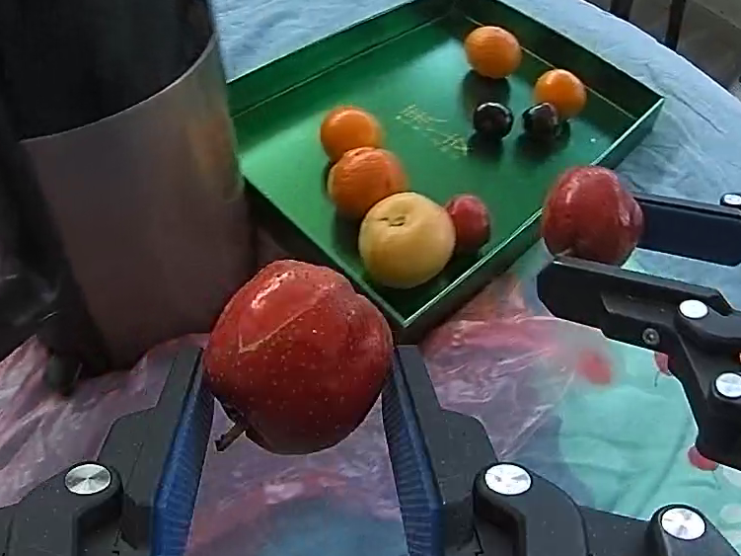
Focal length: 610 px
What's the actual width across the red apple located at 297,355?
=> 33 mm.
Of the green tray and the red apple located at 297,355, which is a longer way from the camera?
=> The green tray.
